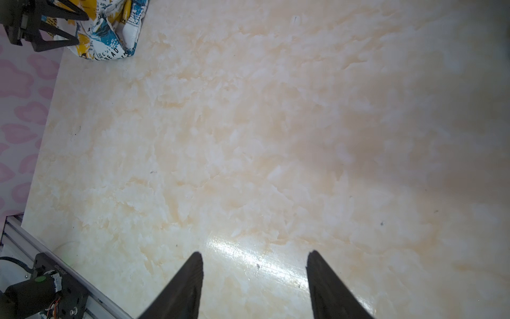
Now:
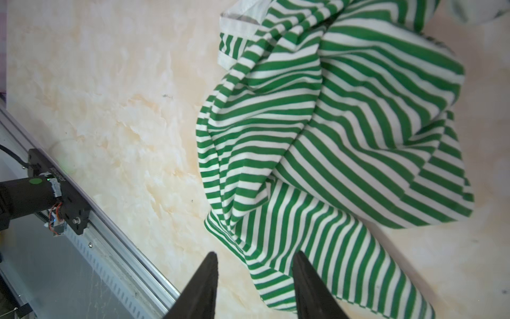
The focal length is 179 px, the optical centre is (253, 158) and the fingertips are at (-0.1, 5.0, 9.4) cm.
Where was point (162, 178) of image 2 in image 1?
[152, 235]
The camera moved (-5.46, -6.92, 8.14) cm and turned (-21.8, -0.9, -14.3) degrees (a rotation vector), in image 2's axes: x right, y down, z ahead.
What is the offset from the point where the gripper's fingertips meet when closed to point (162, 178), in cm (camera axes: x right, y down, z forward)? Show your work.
Match in image 1: (152, 235)
Lens distortion: small, but non-square pixels can throw off triangulation
Depth by eye ≈ 24.8 cm
Right of the camera ≈ -12.6 cm
Down from the camera ≈ 2.6 cm
Offset = (right, down, depth) - fingertips = (-12.6, 2.6, 24.8) - (-0.1, 5.0, 9.4) = (-12.5, -2.4, 15.4) cm
Would closing now pinch that exact spot? no
